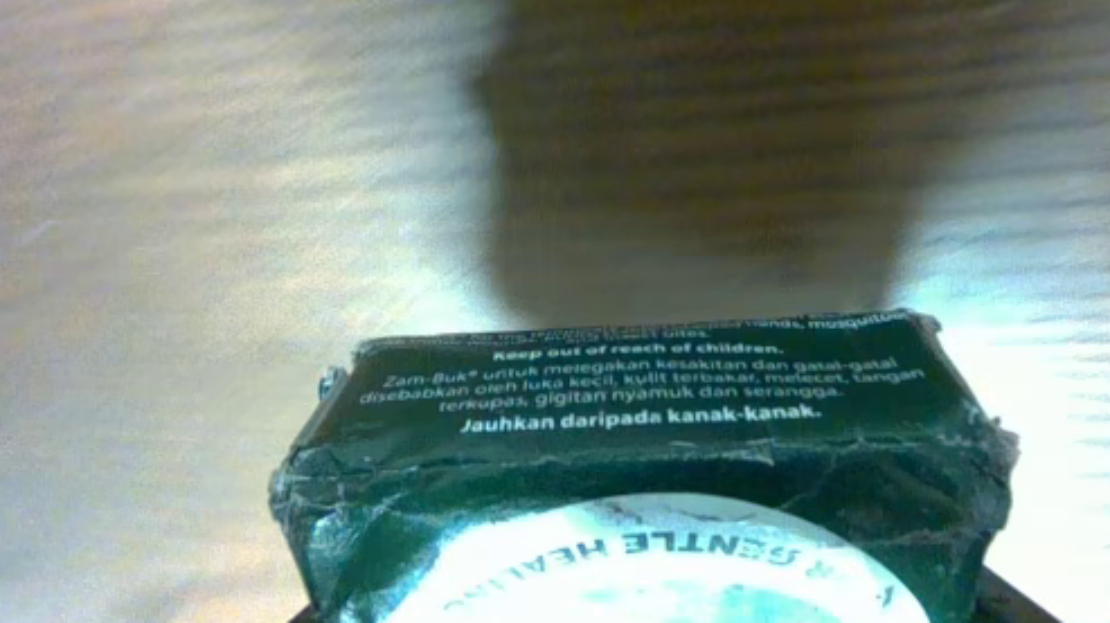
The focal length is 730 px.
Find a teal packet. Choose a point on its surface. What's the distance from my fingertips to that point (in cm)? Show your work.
Where the fingertips would meet: at (627, 602), depth ≈ 9.5 cm
Teal packet: at (642, 529), depth ≈ 5.8 cm
Ahead = object depth - fingertip depth = 5.8 - 9.5 = -3.7 cm
Right of the fingertips ≈ 0.1 cm
Down from the fingertips ≈ -1.9 cm
Distance = √(ahead² + right² + down²) = √((-3.7)² + 0.1² + (-1.9)²) = 4.2 cm
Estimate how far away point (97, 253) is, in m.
0.126
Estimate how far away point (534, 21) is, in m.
0.089
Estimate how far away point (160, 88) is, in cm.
10.4
